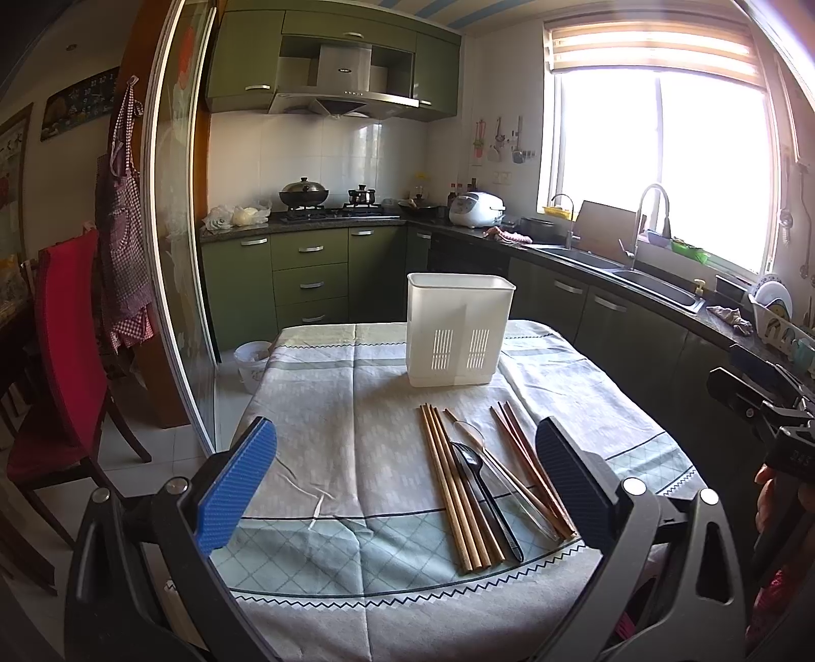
At what distance from the camera does the white utensil holder at pixel (x=459, y=329) appear (meters)? about 0.419 m
I'm curious how wide the white utensil holder at pixel (x=459, y=329) is. [meters] about 0.141 m
Which has more distance from the camera: the black plastic fork at pixel (x=484, y=494) or the table at pixel (x=326, y=408)? the table
How far do you reckon the black plastic fork at pixel (x=484, y=494) is from the table at pixel (x=326, y=408) (meters)? about 0.231 m
